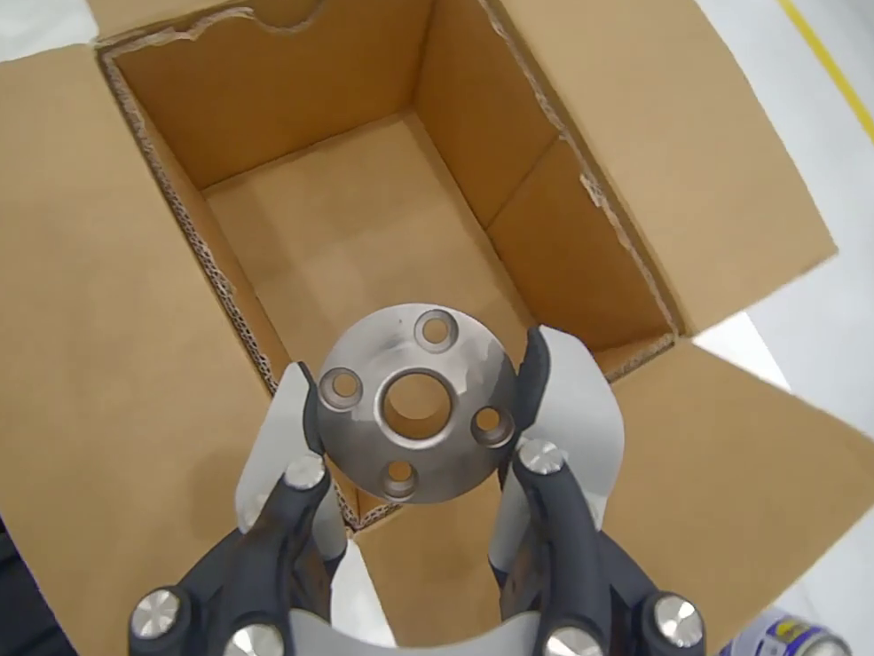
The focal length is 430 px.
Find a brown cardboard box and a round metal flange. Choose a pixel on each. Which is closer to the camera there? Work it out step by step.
Brown cardboard box: pixel (510, 124), depth ≈ 30.6 cm
Round metal flange: pixel (428, 462), depth ≈ 11.2 cm
Comparison: 11.2 < 30.6
Closer to the camera: round metal flange
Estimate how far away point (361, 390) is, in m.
0.111
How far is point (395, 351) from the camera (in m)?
0.115
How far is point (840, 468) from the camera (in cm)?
17.3
